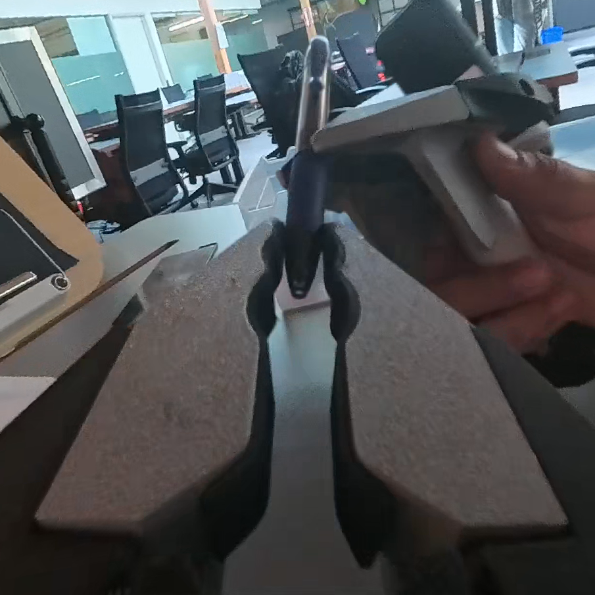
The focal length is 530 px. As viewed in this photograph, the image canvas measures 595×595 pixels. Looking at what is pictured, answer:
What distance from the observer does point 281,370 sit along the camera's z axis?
365 mm

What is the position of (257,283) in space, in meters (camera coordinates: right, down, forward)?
(-0.008, -0.003, 0.107)

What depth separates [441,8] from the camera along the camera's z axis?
0.26 metres

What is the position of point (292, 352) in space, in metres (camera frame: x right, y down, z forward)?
(-0.003, 0.038, 0.386)

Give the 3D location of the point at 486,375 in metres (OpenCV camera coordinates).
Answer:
(0.031, 0.012, 0.086)

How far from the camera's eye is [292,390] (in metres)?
0.34

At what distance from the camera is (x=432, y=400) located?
0.267 feet

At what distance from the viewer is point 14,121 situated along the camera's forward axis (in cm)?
87.3

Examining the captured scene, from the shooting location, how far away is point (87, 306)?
0.59m

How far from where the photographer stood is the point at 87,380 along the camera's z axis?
8.5 cm

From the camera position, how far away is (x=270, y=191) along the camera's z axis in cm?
55.1

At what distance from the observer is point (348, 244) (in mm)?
119
